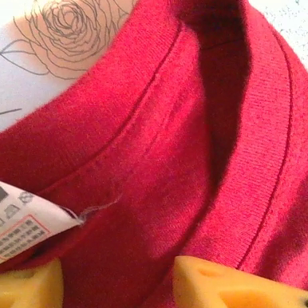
Q1. Give the depth of the small white care label seen at (x=9, y=224) relative to the camera. (in millimeters)
A1. 78 mm.

Q2. In the wrist view, how should the gripper be shifted to sit in line with the small white care label seen at (x=9, y=224) (millimeters)?
A2. 27 mm to the left and 22 mm up.

